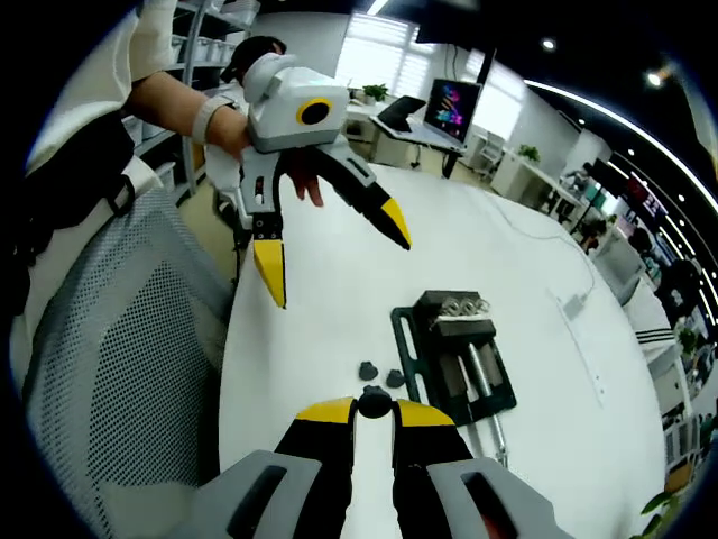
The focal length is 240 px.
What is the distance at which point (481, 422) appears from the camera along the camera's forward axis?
0.21 metres

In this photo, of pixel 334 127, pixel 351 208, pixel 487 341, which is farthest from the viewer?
pixel 351 208

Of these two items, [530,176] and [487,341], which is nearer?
[487,341]

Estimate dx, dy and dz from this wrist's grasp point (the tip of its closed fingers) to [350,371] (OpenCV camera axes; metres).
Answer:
(-0.022, 0.022, 0.096)

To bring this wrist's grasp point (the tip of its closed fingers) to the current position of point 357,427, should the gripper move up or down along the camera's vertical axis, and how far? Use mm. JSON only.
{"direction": "down", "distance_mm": 65}

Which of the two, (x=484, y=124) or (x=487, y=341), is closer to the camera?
(x=487, y=341)

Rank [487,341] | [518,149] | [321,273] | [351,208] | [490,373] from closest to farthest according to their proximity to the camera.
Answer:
[490,373] → [487,341] → [321,273] → [351,208] → [518,149]

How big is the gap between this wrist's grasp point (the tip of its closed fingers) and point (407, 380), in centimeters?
11.1

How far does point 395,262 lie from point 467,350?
0.17m

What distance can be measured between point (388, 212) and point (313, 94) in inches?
4.70

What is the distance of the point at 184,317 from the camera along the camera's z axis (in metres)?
0.18

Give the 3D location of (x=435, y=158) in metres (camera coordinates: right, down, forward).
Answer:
(1.026, -1.945, 3.217)

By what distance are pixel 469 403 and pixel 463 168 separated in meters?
4.51

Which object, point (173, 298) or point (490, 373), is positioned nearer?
point (173, 298)

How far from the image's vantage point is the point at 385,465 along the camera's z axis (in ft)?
0.54

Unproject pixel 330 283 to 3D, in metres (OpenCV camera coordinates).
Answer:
(-0.048, -0.001, 0.291)

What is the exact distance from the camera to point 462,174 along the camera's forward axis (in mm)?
3418

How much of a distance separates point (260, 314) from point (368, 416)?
0.583 ft

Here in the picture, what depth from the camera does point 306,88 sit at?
11.8 cm

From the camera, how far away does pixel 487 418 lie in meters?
0.21

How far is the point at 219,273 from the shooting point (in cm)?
24.3

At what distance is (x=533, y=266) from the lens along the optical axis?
1.512ft

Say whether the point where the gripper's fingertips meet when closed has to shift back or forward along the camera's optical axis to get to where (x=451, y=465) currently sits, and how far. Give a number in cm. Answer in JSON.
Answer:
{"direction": "back", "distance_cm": 7.3}

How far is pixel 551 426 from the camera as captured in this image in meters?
0.21

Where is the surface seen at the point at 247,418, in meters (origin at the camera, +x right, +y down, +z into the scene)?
(-0.107, 0.117, 0.166)

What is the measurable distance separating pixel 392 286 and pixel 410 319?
0.05m

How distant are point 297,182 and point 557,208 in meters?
4.17
